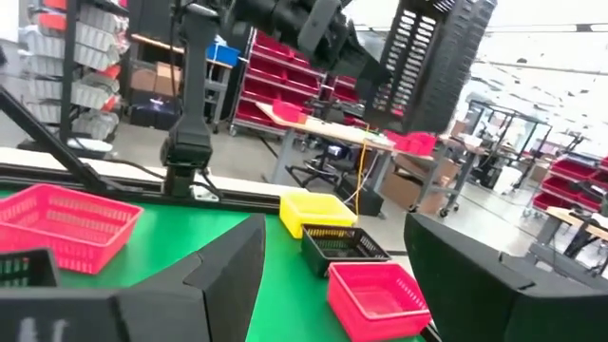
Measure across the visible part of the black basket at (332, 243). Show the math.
True size ≈ 16.0 cm
Edge pixels: (302, 251), (384, 251)
Size in pixels = 384 - 302 = 82 px
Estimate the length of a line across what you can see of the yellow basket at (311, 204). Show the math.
True size ≈ 14.7 cm
Edge pixels: (281, 219), (343, 203)
Size in pixels = √((343 - 281)² + (219 - 203)²) = 64 px
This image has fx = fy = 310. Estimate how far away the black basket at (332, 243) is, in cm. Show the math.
Distance from the camera = focal length × true size / size in pixels = 310 × 16.0 / 82 = 60.5 cm
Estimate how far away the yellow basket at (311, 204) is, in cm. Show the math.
Distance from the camera = focal length × true size / size in pixels = 310 × 14.7 / 64 = 71.2 cm
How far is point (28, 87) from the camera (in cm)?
200.3
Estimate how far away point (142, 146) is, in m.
2.852
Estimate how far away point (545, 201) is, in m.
4.207
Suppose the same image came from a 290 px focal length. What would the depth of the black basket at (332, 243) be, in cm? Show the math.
Distance from the camera = focal length × true size / size in pixels = 290 × 16.0 / 82 = 56.6 cm
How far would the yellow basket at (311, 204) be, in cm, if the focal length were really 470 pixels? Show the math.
Distance from the camera = focal length × true size / size in pixels = 470 × 14.7 / 64 = 108.0 cm
